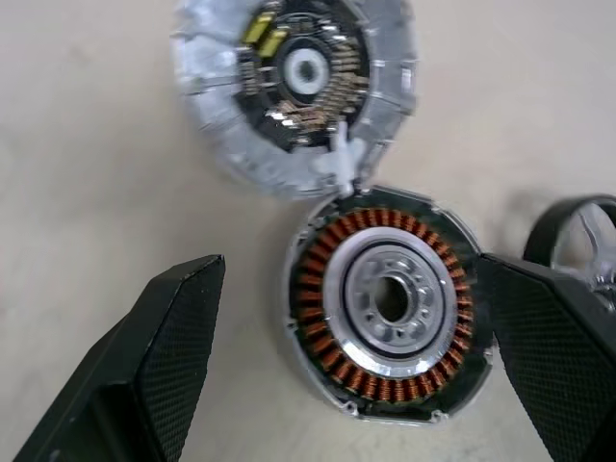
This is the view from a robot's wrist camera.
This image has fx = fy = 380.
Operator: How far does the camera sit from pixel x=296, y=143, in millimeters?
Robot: 142
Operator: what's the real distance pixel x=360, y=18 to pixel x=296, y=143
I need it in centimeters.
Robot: 5.3
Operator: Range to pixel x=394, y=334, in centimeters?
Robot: 14.6
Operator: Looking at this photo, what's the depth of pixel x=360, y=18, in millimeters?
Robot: 141
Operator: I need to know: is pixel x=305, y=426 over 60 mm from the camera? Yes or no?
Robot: Yes
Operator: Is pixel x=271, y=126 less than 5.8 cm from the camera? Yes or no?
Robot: No
